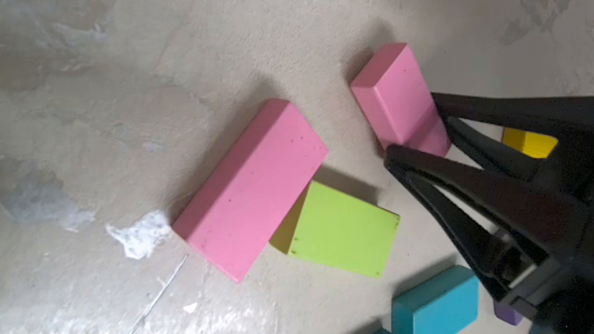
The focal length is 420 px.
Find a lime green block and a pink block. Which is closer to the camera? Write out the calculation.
Lime green block: pixel (335, 231), depth ~ 16.9 cm
Pink block: pixel (228, 223), depth ~ 14.1 cm
Comparison: 14.1 < 16.9
Closer: pink block
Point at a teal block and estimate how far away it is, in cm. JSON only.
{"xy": [434, 308], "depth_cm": 21.7}
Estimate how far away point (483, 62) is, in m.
0.237
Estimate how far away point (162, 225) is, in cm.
14.3
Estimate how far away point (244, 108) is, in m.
0.154
